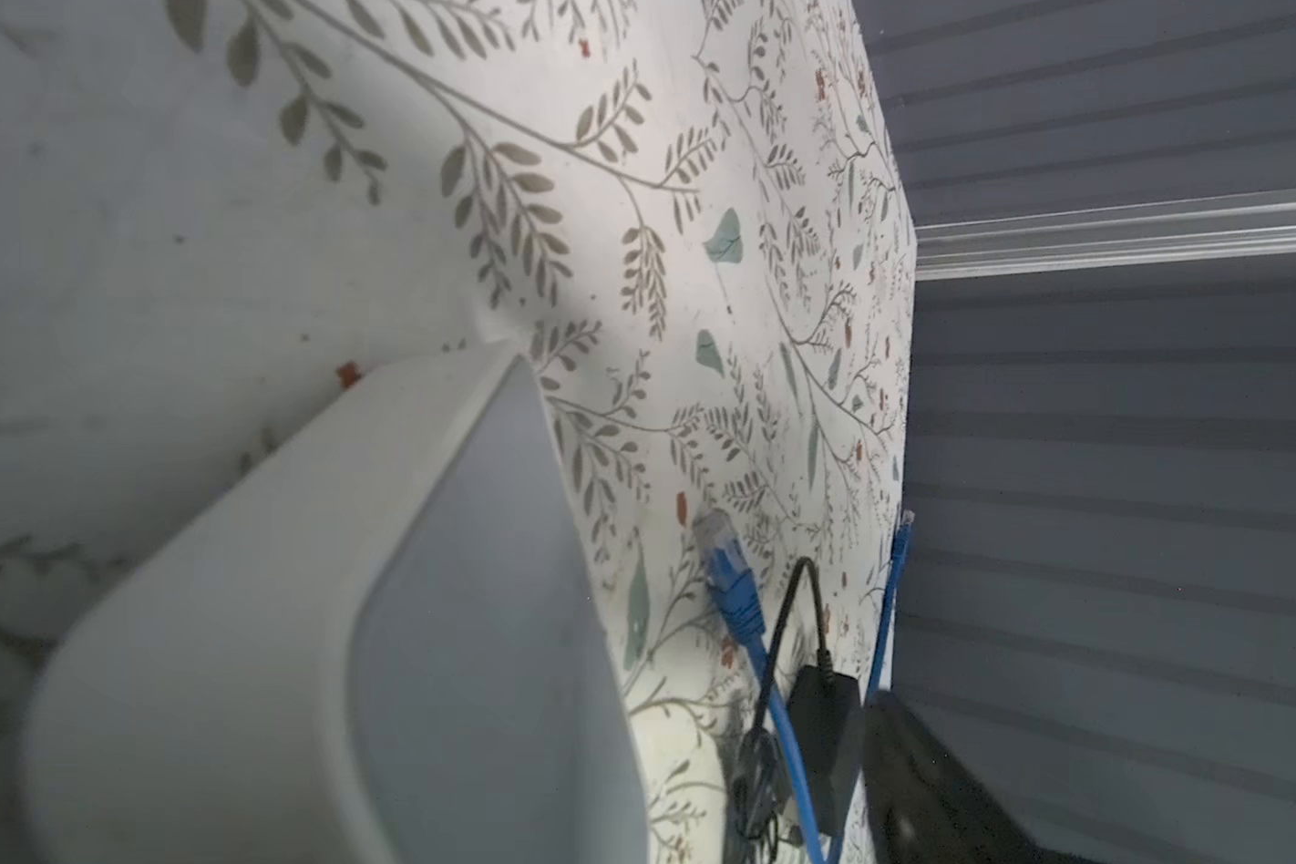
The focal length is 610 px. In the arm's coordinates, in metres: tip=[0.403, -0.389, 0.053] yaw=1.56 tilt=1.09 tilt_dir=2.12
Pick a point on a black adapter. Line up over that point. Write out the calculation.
Black adapter: at (826, 731)
Spot straight below the gripper: (456, 678)
Error right in the picture ≈ 0.176 m
Error up in the picture ≈ -0.079 m
Picture right, in the arm's axes = (cos(yaw), sin(yaw)) = (cos(1.56), sin(1.56)) = (0.011, 1.000)
Picture up, in the arm's axes = (-sin(yaw), cos(yaw)) = (-1.000, 0.011)
Move = error right × picture right + error up × picture up = 0.176 × (0.011, 1.000) + (-0.079) × (-1.000, 0.011) = (0.081, 0.175) m
New position = tip + move = (0.403, -0.389) + (0.081, 0.175) = (0.484, -0.214) m
Distance to move = √(0.081² + 0.175²) = 0.193 m
Already lined up (within 0.02 m)? 0.193 ≥ 0.02, so no
